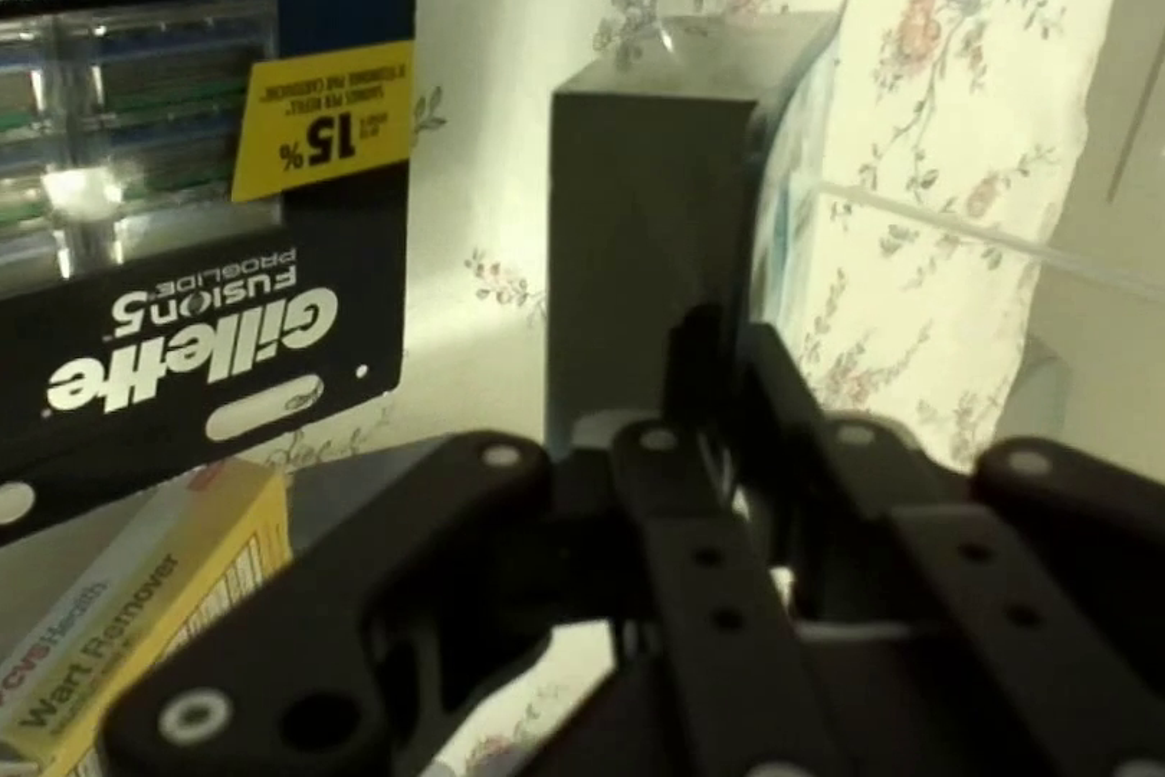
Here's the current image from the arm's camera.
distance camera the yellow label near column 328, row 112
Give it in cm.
23.1
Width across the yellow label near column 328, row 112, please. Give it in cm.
2.8
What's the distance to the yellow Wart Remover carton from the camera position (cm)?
24.4
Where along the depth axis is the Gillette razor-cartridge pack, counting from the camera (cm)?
18.8
